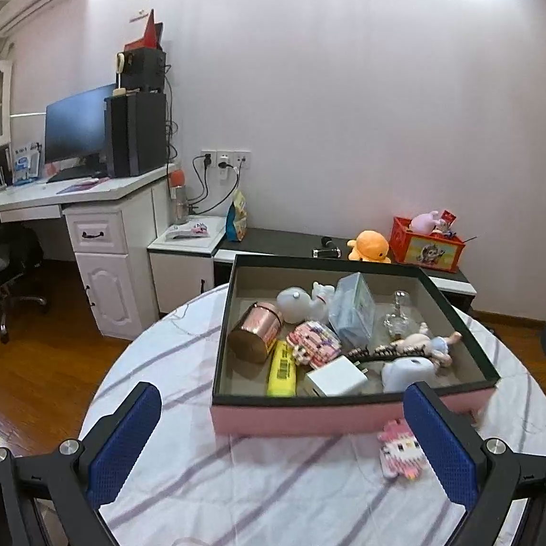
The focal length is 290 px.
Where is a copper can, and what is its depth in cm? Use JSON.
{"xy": [256, 332], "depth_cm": 28.3}
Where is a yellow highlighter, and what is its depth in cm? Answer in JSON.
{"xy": [282, 370], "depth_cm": 28.0}
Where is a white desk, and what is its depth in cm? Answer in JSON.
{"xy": [96, 210], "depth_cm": 89.1}
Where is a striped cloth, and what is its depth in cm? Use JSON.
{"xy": [268, 510], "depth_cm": 17.9}
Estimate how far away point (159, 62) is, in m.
0.878
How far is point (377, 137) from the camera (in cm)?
114.5
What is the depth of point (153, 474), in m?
0.189
